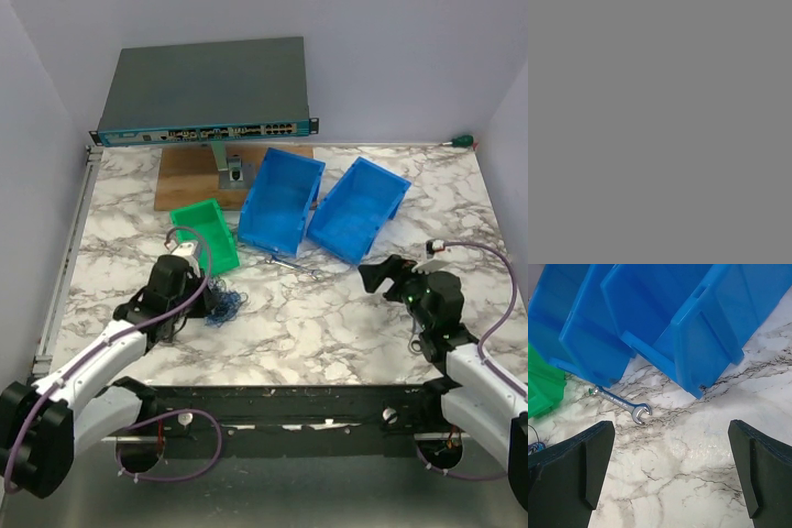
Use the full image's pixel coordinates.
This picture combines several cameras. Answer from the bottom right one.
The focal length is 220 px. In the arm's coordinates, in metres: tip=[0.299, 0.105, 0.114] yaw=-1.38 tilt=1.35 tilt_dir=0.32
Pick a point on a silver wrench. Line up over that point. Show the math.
Silver wrench: pixel (620, 405)
Going straight down, the gripper lands at: (721, 451)
Error right in the image: about -0.147 m
Error up in the image: about 0.082 m
Image right, in the arm's axes = (cos(yaw), sin(yaw)) = (cos(-1.38), sin(-1.38)) = (0.190, -0.982)
Image up, in the arm's axes = (-sin(yaw), cos(yaw)) = (0.982, 0.190)
Move = error right * image right + error up * image up = -0.147 * (0.190, -0.982) + 0.082 * (0.982, 0.190) = (0.053, 0.160) m
Goal = tip + move = (0.299, 0.105) + (0.053, 0.160) = (0.352, 0.265) m
Length of the move = sqrt(0.053^2 + 0.160^2) = 0.169 m
Lined up before the move (within 0.02 m)? 0.169 >= 0.02, so no
